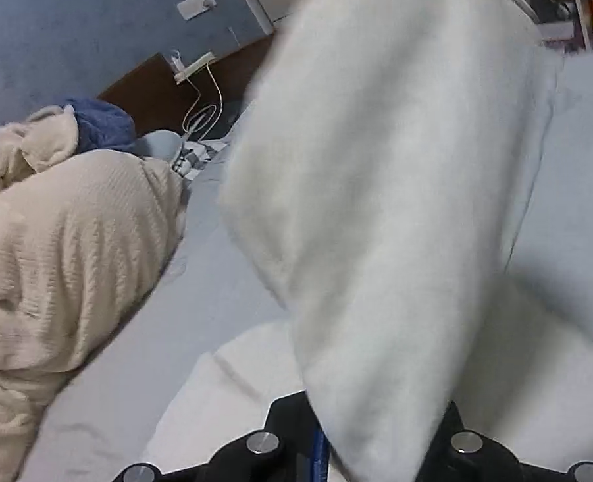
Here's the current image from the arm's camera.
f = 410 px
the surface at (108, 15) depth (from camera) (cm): 126.6
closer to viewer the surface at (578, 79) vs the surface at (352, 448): surface at (352, 448)
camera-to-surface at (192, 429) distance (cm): 35.8
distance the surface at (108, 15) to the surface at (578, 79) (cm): 152.6
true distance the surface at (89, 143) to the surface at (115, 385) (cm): 55.6
